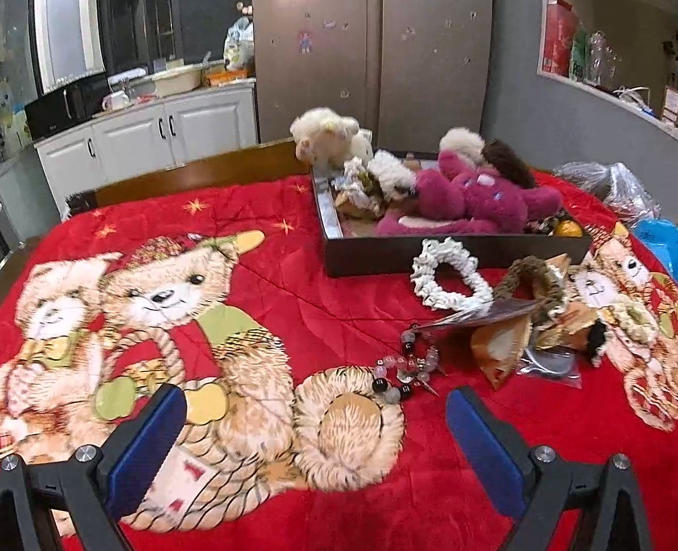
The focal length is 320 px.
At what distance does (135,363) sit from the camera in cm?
18.5

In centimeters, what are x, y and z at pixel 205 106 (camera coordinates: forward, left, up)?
(126.6, 62.2, 82.6)

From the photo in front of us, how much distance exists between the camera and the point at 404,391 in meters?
0.184

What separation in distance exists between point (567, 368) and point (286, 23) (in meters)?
1.150

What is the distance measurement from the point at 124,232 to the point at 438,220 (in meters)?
0.345

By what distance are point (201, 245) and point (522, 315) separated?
0.944 feet

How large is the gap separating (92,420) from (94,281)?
15.7cm

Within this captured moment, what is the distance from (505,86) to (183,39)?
1723 mm

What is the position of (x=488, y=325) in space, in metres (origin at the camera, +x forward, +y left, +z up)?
(0.182, -0.095, -0.030)

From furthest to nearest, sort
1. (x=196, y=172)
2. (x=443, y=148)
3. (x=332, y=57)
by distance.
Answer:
(x=332, y=57), (x=196, y=172), (x=443, y=148)

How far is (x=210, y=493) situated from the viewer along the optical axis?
12.9 centimetres

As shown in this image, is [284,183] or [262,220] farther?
[284,183]

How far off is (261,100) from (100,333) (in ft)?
3.367

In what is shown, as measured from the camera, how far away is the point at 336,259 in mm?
253

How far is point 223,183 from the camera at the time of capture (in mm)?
530

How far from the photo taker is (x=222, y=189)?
384 millimetres

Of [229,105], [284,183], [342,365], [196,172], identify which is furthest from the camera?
[229,105]

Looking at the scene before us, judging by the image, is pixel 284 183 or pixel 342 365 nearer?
pixel 342 365

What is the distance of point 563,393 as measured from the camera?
0.590 ft

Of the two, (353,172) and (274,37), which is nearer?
(353,172)

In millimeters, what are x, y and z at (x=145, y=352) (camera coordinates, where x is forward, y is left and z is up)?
(193, 140, -55)

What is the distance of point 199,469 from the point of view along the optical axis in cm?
13.8

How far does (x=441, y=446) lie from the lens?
158 mm
